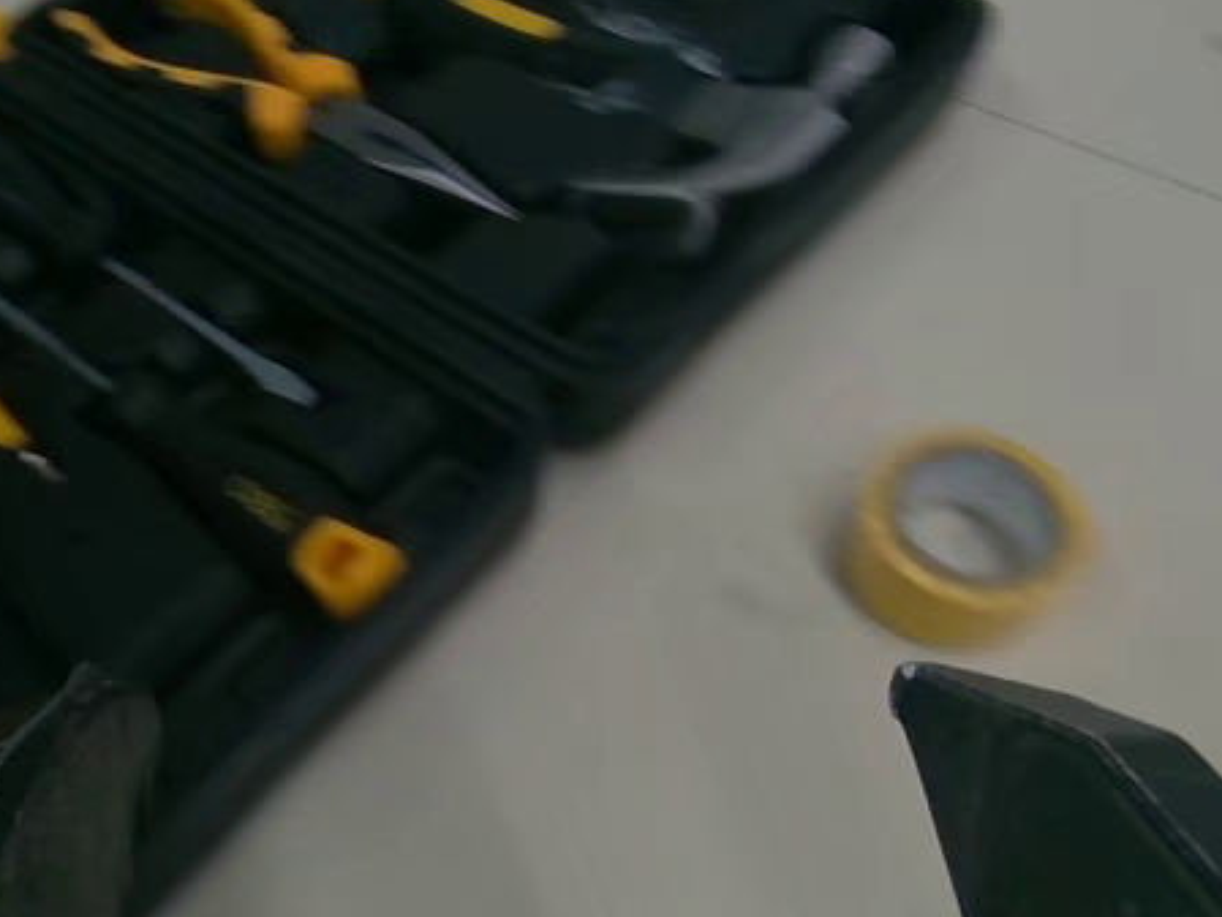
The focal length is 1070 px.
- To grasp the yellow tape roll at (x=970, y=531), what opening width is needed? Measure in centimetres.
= 4.7
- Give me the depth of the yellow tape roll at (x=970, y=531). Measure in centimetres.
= 22.1
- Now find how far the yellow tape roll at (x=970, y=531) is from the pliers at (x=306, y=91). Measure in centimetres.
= 20.2
